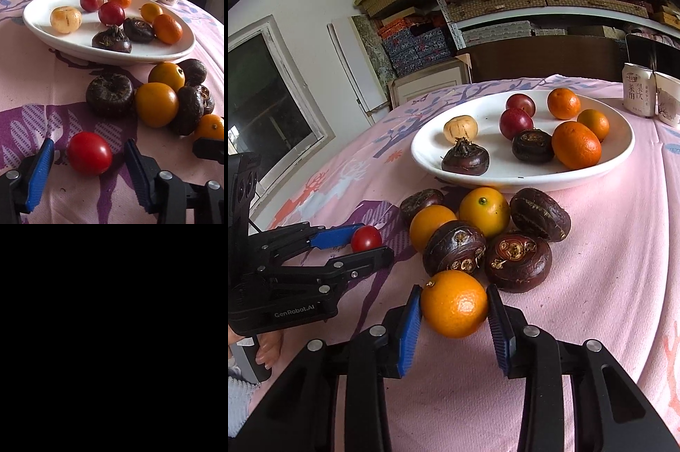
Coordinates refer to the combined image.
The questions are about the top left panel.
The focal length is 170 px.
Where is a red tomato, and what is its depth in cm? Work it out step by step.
Location: (90, 153)
Endpoints: (72, 137), (106, 171)
Apparent size = √((106 - 72)² + (171 - 137)²) = 48 px
True size ≈ 3.1 cm
Distance from the camera = focal length × true size / apparent size = 170 × 3.1 / 48 = 11.0 cm
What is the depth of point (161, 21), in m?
0.196
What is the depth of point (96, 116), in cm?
14.6
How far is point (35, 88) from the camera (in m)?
0.161
